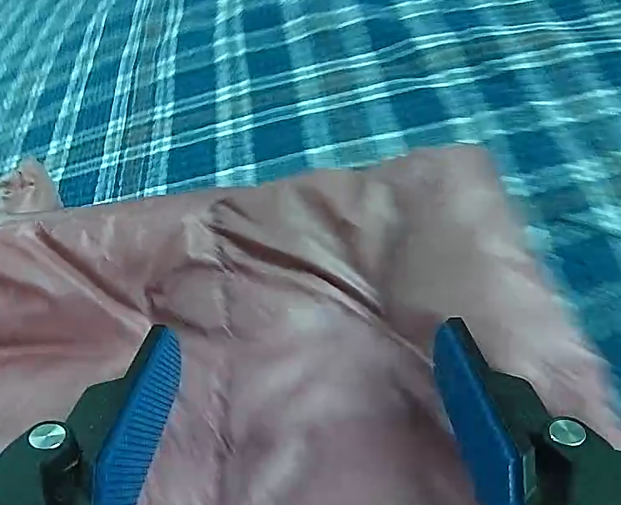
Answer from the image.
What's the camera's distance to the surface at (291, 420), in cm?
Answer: about 15.0 cm
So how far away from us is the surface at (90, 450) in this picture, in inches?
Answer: about 2.9 in
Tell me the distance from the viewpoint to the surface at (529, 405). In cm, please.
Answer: about 8.3 cm
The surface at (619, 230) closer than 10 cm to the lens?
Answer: no
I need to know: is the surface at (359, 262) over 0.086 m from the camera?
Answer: yes
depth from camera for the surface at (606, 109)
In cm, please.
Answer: about 19.9 cm
